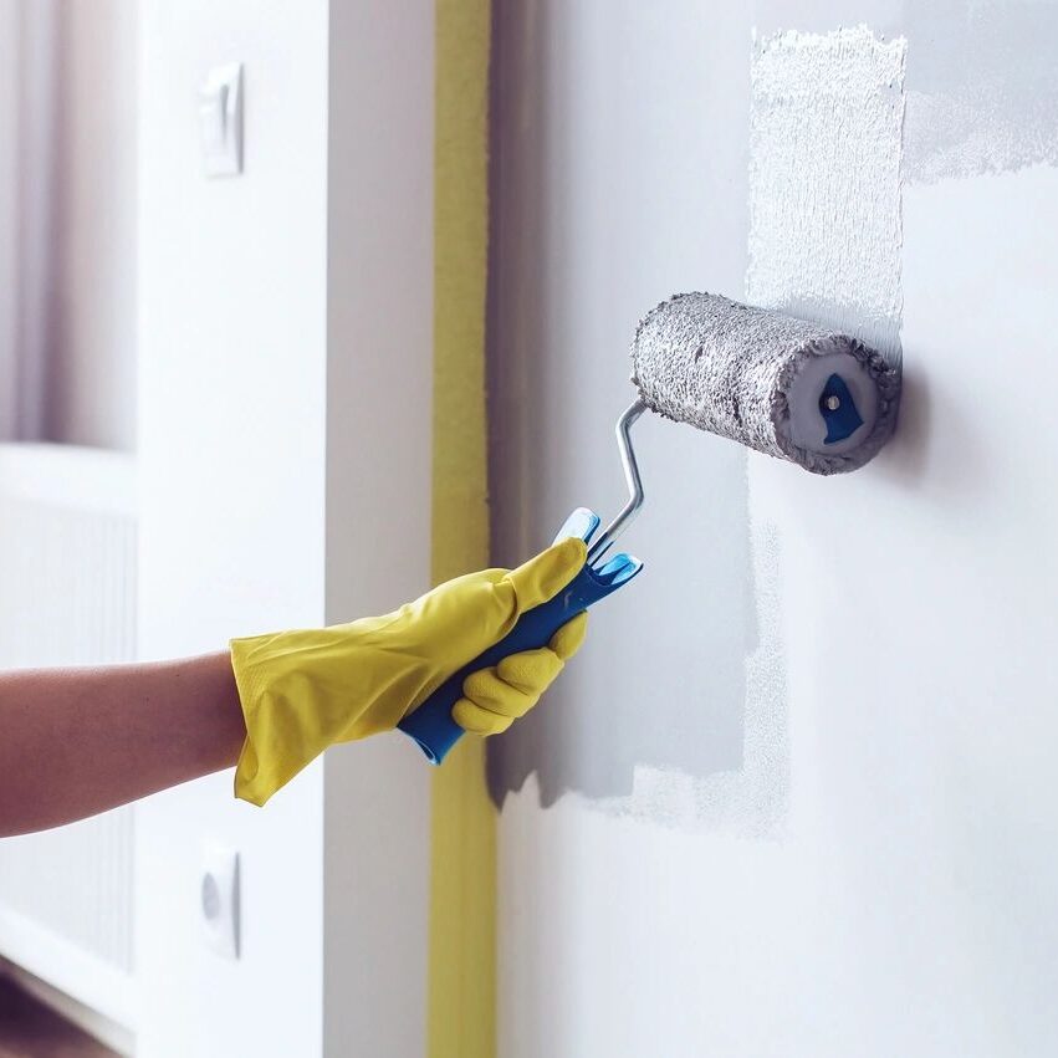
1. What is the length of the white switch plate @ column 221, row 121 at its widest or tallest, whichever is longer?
7 centimeters.
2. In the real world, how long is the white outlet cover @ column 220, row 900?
8 centimeters.
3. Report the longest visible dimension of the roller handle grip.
16 centimeters.
